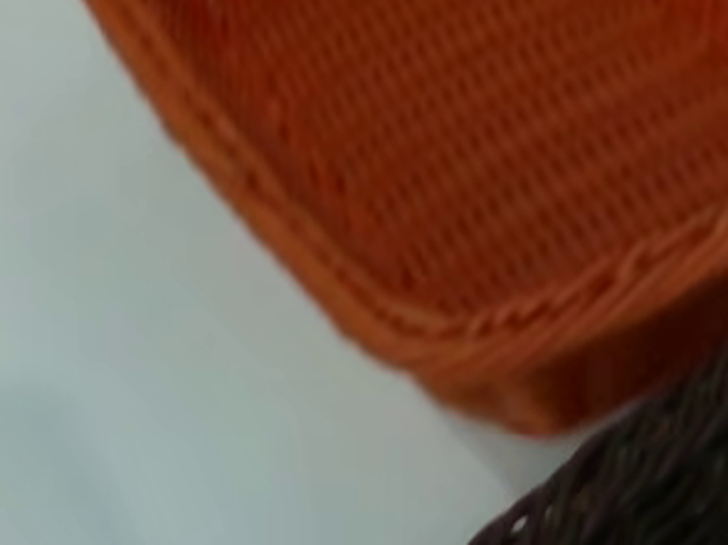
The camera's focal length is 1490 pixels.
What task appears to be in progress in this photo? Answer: No task is clearly evident, as only containers on a pale surface are in view.
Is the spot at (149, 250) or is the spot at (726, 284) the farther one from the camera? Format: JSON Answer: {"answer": "spot at (149, 250)"}
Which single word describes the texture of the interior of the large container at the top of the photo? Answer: Woven
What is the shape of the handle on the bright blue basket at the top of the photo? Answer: The basket is orange, not blue, and no handle is visible.
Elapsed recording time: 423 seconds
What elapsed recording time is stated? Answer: 423 seconds
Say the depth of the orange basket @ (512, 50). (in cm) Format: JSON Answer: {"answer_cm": 48.3}
